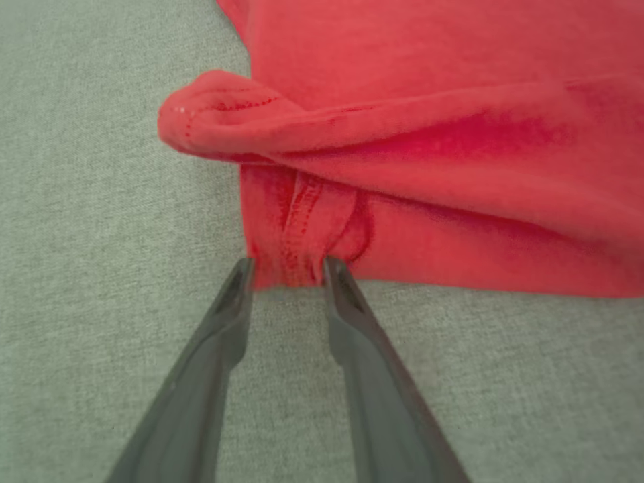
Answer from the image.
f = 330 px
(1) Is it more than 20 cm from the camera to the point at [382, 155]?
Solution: No
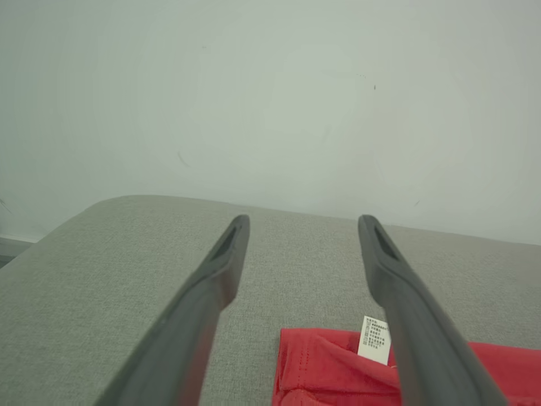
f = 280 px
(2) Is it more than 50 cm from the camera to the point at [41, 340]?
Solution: No
